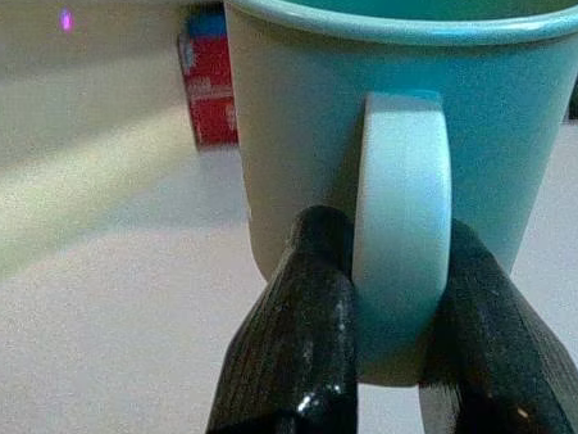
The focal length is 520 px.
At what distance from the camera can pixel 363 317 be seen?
73 mm

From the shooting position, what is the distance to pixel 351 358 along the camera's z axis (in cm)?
6.2

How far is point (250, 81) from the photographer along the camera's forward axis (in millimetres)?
105

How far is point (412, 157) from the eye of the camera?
0.071m

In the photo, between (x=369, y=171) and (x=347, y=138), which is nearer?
(x=369, y=171)

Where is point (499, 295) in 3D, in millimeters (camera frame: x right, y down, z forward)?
(27, 10, 65)

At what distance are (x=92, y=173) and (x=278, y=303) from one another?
669 millimetres

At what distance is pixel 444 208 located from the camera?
67mm

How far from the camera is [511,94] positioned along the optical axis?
8.6 centimetres

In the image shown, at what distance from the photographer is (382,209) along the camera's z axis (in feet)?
0.223

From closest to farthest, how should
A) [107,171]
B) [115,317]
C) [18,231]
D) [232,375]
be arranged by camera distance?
[232,375] → [115,317] → [18,231] → [107,171]

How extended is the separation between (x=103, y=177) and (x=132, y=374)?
41.1cm

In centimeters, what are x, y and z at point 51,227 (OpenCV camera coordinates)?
(-26.4, 1.2, 61.3)

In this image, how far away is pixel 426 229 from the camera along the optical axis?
2.63 inches

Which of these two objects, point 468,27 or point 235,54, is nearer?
point 468,27

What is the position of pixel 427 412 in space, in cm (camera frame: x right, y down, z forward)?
(2.0, 2.8, 7.5)

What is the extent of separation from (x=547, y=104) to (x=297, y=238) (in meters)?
0.054

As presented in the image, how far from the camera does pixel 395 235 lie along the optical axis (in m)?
0.067

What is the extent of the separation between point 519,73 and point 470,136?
0.044 ft

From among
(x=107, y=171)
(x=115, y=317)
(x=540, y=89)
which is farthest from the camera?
(x=107, y=171)

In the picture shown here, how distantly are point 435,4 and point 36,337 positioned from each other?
0.383 m

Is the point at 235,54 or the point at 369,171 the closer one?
the point at 369,171

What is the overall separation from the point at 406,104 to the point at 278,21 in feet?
0.083
